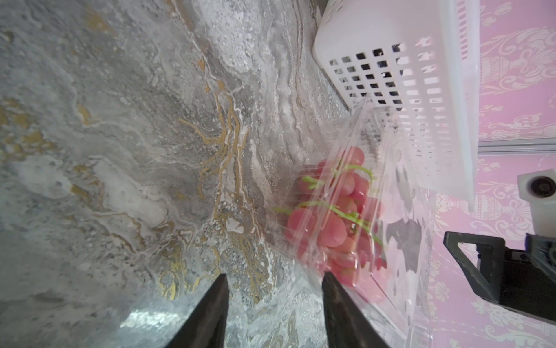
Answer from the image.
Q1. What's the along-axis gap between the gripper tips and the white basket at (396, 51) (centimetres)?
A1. approx. 9.1 centimetres

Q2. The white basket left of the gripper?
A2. no

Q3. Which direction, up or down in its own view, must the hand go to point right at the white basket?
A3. up

